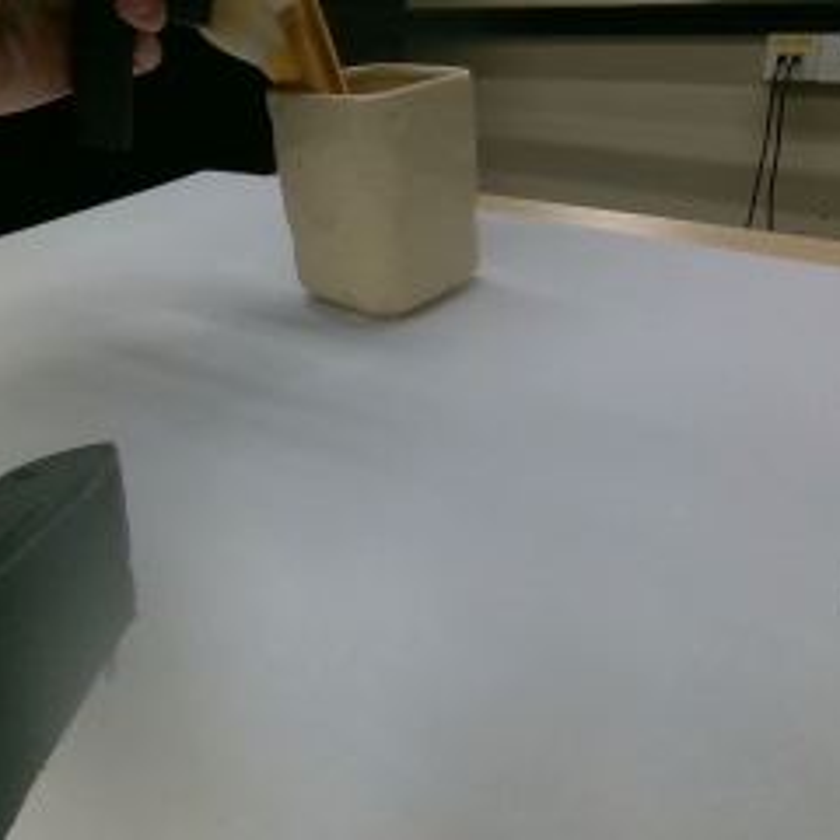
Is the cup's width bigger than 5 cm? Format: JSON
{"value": true}
